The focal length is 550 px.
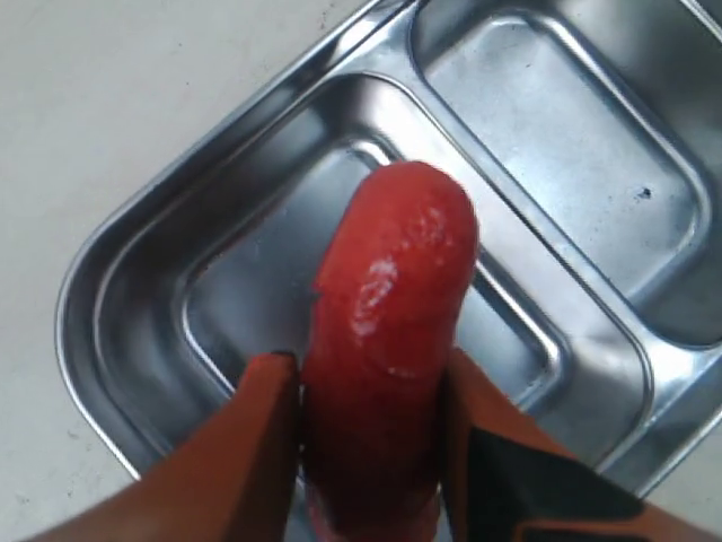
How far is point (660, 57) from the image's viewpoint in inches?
8.12

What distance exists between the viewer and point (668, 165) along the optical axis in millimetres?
221

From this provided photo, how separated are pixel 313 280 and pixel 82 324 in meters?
0.082

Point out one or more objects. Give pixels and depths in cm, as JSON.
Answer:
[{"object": "glossy red sausage", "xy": [389, 326], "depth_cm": 9.3}, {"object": "shiny tray", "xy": [123, 339], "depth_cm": 16.4}]

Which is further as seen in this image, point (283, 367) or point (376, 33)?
point (376, 33)

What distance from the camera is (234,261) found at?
0.206 meters

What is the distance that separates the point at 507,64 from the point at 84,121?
6.47 inches

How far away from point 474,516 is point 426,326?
35 mm

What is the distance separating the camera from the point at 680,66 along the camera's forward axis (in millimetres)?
202

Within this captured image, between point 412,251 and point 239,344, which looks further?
point 239,344

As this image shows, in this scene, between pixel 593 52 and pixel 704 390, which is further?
pixel 593 52

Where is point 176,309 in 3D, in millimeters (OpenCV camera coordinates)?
(-65, 23, 199)

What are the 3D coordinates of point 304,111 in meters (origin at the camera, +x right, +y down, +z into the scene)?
(-0.017, -0.041, 0.170)

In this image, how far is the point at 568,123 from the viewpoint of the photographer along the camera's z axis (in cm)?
22.1

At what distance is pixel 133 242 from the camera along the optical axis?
6.18 inches

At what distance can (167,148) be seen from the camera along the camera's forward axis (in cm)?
21.2

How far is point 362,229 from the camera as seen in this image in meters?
0.096

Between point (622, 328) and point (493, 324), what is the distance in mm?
51
